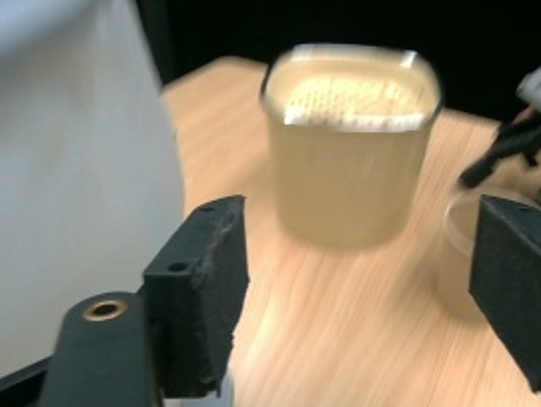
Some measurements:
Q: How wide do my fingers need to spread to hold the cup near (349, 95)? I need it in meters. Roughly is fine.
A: ~0.12 meters.
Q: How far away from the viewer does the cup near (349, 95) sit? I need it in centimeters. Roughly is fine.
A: ~39 centimeters.
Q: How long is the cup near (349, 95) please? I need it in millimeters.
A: ~195 millimeters.
